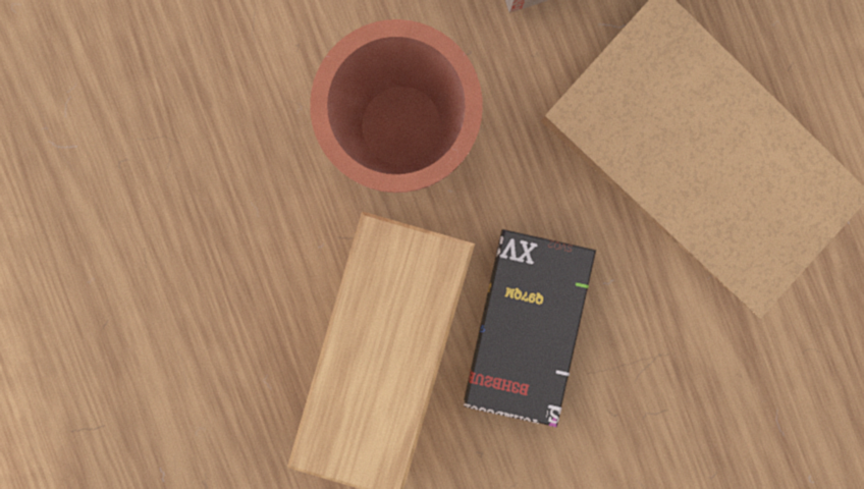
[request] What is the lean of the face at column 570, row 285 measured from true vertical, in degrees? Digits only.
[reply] 90
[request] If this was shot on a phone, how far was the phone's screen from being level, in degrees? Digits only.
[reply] 0
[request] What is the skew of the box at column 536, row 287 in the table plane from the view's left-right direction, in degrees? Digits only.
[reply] 77
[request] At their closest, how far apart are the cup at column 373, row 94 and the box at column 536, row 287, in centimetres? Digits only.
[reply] 2.8
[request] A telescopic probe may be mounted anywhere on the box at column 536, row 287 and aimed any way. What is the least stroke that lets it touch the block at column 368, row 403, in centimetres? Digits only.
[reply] 0.9
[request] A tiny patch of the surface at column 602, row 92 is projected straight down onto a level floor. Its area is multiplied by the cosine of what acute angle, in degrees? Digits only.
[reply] 8
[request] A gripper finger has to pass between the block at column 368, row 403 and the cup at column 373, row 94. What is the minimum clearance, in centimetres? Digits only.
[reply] 0.8
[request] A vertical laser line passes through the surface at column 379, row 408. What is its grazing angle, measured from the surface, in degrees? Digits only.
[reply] 90
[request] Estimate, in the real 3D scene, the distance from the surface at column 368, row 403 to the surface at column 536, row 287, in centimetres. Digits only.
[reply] 6.8
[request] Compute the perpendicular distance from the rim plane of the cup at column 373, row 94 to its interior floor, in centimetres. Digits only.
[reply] 4.8
